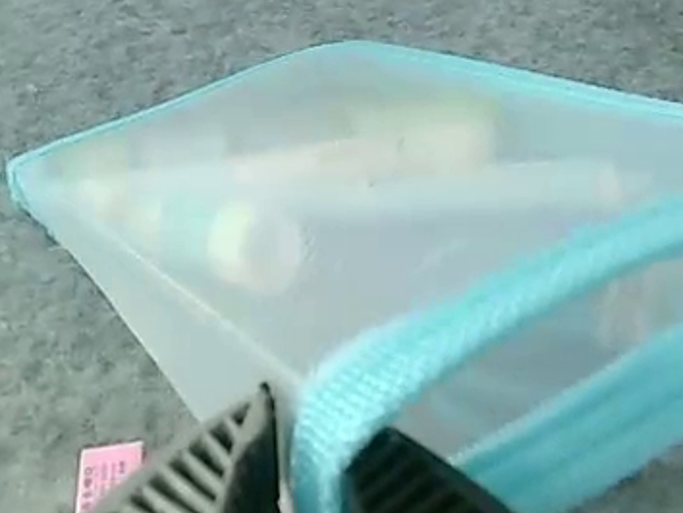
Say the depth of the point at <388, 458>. 0.107 m
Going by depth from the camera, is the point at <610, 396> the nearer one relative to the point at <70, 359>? yes
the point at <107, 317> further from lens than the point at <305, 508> yes
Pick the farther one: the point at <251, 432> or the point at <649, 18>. the point at <649, 18>
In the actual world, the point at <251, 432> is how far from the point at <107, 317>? 0.146 m
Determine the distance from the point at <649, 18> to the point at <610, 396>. 0.176 m
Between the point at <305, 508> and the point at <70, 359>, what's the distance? 0.144 m
